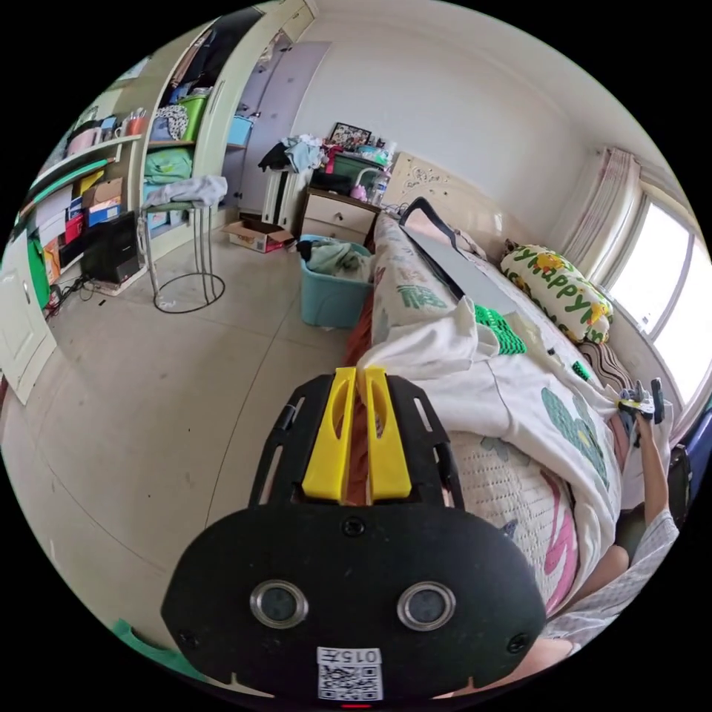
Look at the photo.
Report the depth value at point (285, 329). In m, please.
Depth: 0.796 m.
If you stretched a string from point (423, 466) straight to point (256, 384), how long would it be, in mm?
They're about 633 mm apart.
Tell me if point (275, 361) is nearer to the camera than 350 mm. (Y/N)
N
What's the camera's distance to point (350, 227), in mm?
1239 mm from the camera.
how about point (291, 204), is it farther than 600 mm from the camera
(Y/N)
Y
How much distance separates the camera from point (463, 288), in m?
The depth is 0.429 m.
